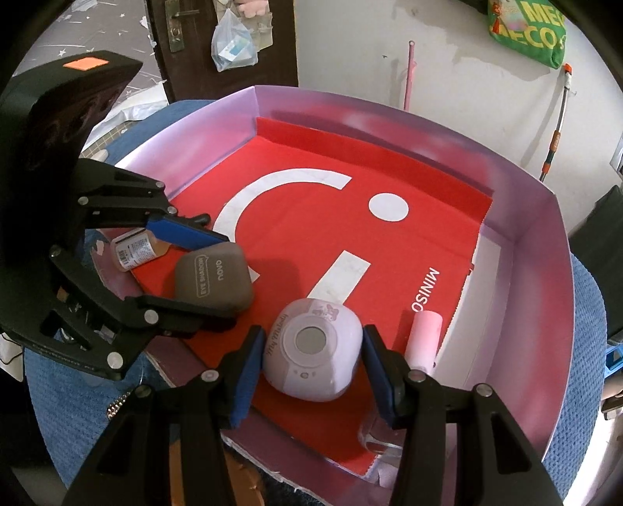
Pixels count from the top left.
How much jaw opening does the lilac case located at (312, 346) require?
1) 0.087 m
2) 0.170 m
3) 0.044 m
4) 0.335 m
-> 3) 0.044 m
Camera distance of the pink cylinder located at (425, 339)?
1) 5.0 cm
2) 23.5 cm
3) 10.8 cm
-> 3) 10.8 cm
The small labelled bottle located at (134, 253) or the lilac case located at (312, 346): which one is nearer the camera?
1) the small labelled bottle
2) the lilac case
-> 2) the lilac case
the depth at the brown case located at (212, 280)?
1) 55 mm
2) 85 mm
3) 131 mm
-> 3) 131 mm
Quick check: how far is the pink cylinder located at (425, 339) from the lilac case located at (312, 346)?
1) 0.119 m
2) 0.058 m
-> 2) 0.058 m
